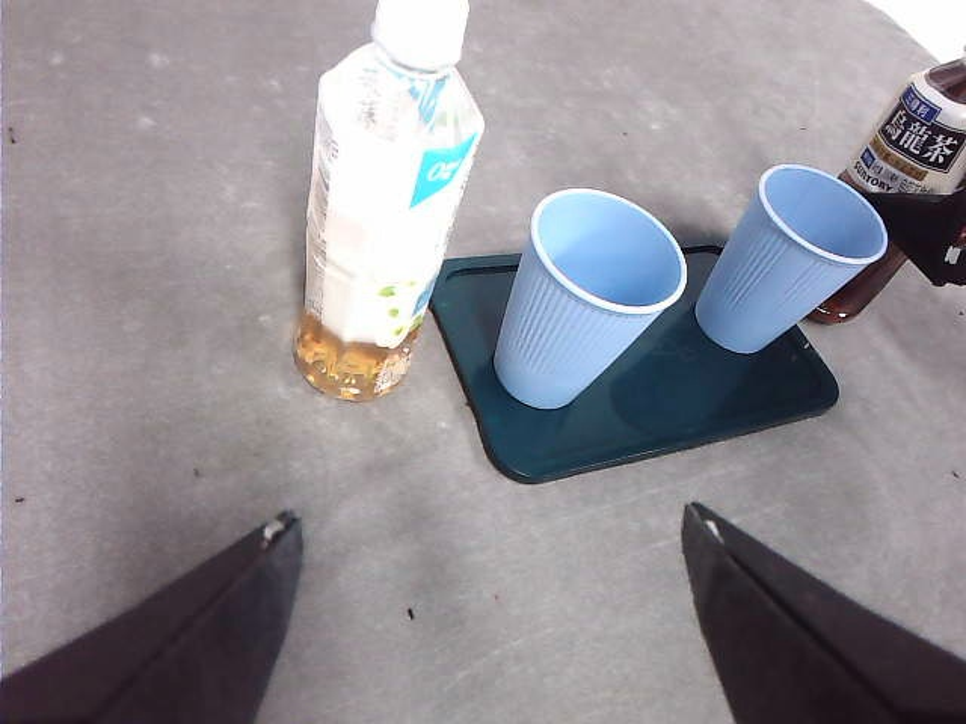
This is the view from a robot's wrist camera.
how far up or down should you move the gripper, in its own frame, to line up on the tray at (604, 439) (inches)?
4.4 down
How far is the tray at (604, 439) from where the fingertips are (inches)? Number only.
11.3
